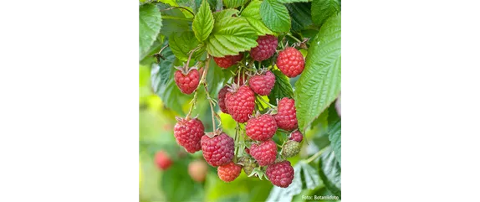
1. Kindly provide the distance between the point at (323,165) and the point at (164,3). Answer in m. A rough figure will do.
A straight line from the point at (323,165) to the point at (164,3) would be 0.23 m long.
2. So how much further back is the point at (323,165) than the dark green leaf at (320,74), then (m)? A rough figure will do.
Depth-wise, the point at (323,165) exceeds the dark green leaf at (320,74) by 0.18 m.
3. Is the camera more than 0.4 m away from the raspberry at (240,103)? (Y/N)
Y
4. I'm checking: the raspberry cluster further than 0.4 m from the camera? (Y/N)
Y
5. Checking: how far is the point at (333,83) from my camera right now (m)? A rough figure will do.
The point at (333,83) appears at a camera distance of 0.55 m.
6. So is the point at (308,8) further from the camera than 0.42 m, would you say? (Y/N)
Y
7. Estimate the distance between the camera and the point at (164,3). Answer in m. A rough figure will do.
The point at (164,3) lies at roughly 0.59 m from the camera.
